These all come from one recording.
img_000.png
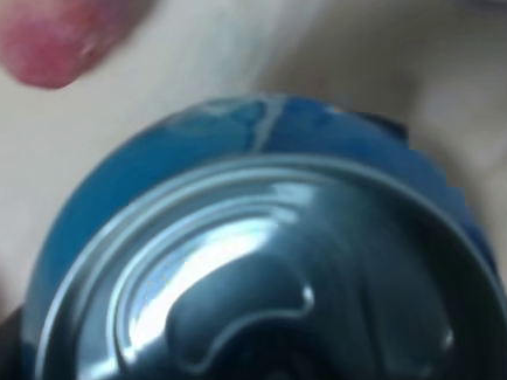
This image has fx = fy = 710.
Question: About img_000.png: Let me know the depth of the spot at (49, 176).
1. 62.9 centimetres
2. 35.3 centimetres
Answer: 2.

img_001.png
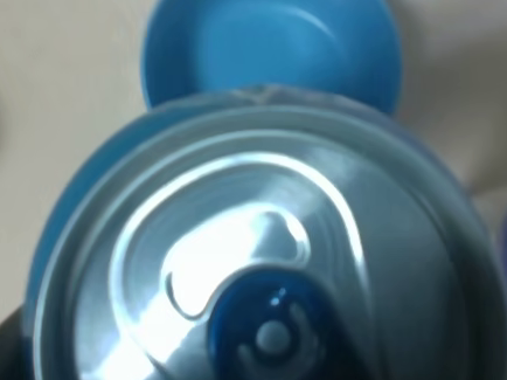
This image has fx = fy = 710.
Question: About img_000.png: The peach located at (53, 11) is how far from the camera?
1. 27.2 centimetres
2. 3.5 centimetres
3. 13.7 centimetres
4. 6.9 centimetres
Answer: 1.

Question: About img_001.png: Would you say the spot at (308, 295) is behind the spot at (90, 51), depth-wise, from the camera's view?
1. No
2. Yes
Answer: 1.

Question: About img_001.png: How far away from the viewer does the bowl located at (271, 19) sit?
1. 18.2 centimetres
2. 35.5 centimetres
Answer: 2.

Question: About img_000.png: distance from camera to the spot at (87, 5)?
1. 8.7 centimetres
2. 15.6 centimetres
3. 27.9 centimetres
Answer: 3.

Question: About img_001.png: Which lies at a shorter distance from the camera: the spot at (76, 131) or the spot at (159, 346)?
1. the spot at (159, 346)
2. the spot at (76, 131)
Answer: 1.

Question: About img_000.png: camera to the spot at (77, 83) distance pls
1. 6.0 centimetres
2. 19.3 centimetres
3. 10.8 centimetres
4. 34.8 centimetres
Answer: 4.

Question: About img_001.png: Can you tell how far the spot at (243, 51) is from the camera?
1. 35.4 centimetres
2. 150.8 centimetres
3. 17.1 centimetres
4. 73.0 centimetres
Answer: 1.

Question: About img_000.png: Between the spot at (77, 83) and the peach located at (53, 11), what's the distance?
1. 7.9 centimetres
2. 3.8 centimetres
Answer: 1.

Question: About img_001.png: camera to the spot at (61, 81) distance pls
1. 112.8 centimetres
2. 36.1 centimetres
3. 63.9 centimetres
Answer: 2.

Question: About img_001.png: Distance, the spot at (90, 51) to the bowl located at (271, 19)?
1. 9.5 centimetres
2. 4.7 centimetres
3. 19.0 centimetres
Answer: 1.

